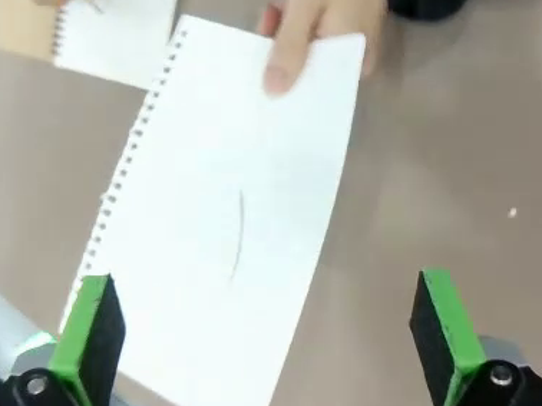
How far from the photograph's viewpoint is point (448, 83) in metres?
0.34

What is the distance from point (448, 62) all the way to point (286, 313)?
0.21 meters

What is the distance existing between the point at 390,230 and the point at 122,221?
7.77 inches

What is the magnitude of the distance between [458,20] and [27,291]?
0.57 metres

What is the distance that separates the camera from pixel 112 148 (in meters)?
0.49

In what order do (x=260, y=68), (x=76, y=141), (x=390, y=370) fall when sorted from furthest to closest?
1. (x=76, y=141)
2. (x=390, y=370)
3. (x=260, y=68)

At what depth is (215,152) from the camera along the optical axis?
28.6cm

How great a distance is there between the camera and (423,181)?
36.5 centimetres

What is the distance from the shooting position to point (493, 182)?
1.124ft

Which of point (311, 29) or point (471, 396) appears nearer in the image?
point (471, 396)

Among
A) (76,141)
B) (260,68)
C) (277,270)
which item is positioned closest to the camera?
(277,270)

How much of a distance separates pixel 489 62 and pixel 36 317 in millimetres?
588

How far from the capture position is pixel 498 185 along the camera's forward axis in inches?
13.46

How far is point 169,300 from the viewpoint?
0.28 metres

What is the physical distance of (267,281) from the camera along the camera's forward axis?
10.07 inches

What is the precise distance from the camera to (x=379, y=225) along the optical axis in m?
0.39

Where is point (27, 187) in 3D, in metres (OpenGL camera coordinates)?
(-0.282, 0.014, -0.561)

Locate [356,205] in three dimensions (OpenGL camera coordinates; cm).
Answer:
(6.4, -0.2, -39.2)

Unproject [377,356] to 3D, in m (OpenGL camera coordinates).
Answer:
(0.087, -0.129, -0.416)

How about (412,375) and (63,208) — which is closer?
(412,375)

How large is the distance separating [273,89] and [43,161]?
36.0 centimetres

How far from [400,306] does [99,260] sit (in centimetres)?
23.0

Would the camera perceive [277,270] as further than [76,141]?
No
